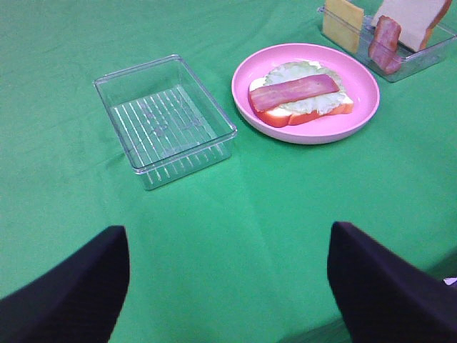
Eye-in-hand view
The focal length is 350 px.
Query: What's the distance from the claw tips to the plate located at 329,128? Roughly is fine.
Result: 16 in
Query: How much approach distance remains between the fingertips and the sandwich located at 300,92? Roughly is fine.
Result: 16 in
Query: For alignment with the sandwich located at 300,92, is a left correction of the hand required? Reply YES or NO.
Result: NO
